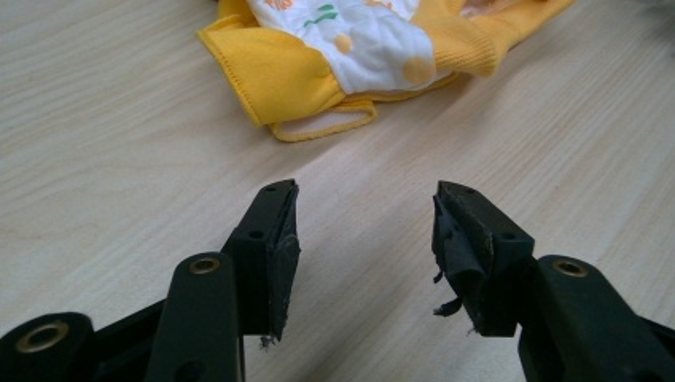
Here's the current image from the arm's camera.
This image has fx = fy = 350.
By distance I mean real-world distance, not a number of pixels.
Measured point to point, the spot at (x=573, y=112) and the spot at (x=266, y=284) are 169 mm apart.
Depth-wise, of the spot at (x=397, y=357) and the spot at (x=387, y=96), the nearer is the spot at (x=397, y=357).
From the camera's viewpoint, the farther of the spot at (x=266, y=284) and the spot at (x=376, y=354) is the spot at (x=376, y=354).
In the real scene, the spot at (x=546, y=290) and the spot at (x=387, y=96) are separated by 109 mm, point to point.
The camera's distance to the spot at (x=573, y=112) is greater than its distance to the spot at (x=546, y=290) by 103 mm.
